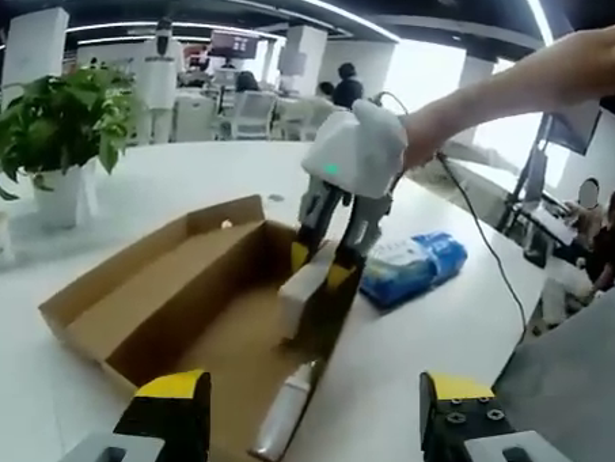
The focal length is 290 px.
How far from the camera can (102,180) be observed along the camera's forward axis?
2.053ft

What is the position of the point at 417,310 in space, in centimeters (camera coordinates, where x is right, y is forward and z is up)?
(17.7, 42.7, -12.5)

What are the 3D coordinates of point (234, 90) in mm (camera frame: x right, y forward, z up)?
(-844, 2995, 1645)

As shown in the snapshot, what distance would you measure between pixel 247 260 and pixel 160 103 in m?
2.587

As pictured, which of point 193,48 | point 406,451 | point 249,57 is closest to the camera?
point 406,451

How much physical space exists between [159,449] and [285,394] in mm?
209

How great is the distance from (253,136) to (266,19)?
4.139m

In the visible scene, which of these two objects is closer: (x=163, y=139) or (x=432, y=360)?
(x=432, y=360)

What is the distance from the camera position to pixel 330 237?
0.578 meters

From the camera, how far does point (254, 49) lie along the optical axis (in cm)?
295.4

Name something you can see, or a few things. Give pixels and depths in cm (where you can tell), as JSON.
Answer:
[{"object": "carton", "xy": [307, 294], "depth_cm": 27.2}, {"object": "open cardboard shoe box", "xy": [154, 294], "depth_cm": 25.5}, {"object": "potted plant", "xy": [59, 121]}, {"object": "blue soft pack", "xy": [412, 262], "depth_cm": 42.4}]

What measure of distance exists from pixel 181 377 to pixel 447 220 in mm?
879

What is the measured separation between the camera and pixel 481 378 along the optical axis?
31.4 centimetres

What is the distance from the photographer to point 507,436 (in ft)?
0.165

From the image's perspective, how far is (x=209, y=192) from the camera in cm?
65.8

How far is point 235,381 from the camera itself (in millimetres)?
264

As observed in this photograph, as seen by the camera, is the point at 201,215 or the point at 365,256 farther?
the point at 201,215

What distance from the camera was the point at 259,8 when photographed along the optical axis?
4.424 m
